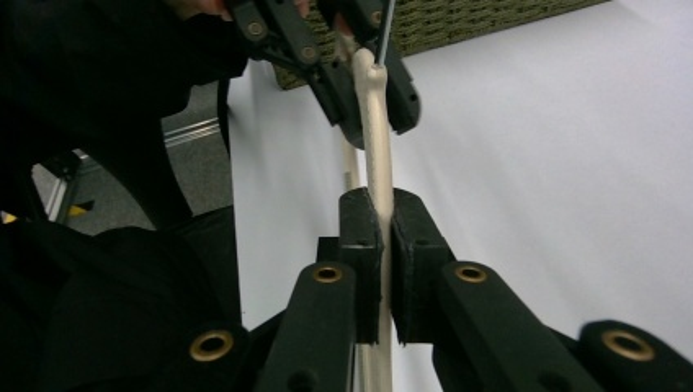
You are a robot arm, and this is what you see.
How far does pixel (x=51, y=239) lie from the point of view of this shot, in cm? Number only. 31.2
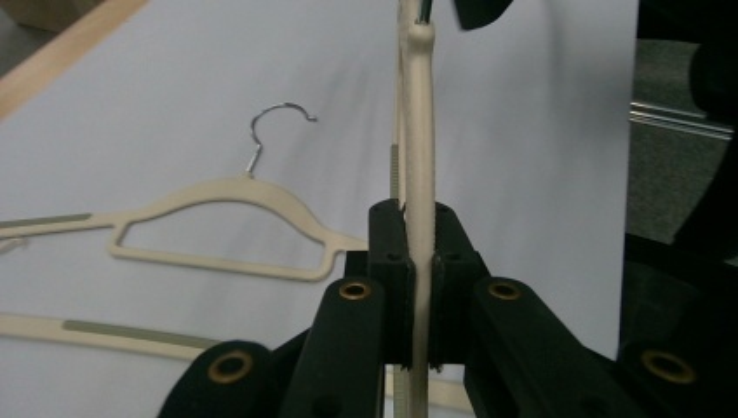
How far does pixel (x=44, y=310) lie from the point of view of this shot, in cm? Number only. 23.2
